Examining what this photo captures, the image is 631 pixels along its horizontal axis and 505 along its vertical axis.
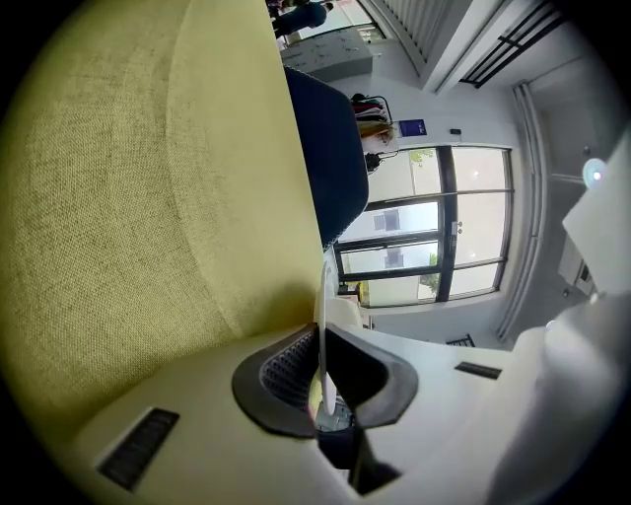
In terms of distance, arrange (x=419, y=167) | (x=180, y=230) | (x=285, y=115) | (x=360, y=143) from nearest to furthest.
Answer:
(x=180, y=230)
(x=285, y=115)
(x=360, y=143)
(x=419, y=167)

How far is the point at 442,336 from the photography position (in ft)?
10.10

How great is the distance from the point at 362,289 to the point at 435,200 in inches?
98.26

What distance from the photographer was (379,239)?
9.927 feet

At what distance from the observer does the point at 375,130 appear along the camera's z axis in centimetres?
167.1

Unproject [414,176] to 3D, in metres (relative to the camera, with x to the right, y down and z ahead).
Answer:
(1.864, -1.454, 2.390)

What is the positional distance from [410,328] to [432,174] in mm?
3654

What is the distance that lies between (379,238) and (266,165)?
320.5cm

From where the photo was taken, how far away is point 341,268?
349.0 cm

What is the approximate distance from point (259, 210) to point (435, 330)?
485.4cm

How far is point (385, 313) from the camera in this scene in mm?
3354

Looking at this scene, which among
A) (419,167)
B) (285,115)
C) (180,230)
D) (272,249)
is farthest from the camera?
(419,167)

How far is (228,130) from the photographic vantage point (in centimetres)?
8.0

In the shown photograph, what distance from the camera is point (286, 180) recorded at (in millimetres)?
152

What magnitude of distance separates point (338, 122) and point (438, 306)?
4.32 meters

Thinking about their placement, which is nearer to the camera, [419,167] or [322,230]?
[322,230]

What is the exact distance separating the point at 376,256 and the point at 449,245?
1.66m

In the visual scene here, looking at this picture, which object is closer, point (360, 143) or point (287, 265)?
point (287, 265)

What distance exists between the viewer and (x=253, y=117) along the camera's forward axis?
0.335 ft

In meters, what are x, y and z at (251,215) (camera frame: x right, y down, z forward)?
(-0.049, -0.027, 0.104)

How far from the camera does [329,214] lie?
287 millimetres

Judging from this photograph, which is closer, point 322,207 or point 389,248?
point 322,207

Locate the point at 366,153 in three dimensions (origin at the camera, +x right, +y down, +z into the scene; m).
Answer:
(0.774, -1.563, 2.058)
